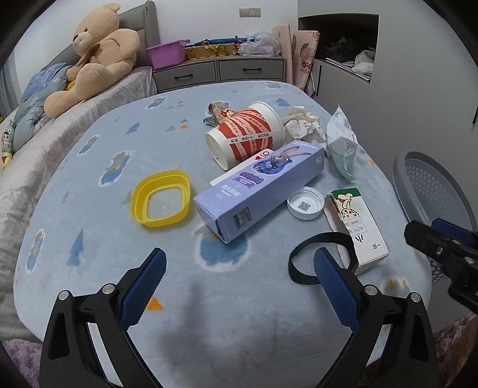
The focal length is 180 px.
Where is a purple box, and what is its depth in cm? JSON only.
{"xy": [233, 205], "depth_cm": 14.4}
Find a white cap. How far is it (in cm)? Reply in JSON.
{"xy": [306, 203], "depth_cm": 18.9}
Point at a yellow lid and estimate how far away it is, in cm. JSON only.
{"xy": [173, 178], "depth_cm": 21.2}
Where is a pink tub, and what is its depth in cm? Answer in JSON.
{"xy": [168, 54], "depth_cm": 84.1}
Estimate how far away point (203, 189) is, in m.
0.212
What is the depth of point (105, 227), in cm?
18.3
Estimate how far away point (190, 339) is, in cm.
11.4
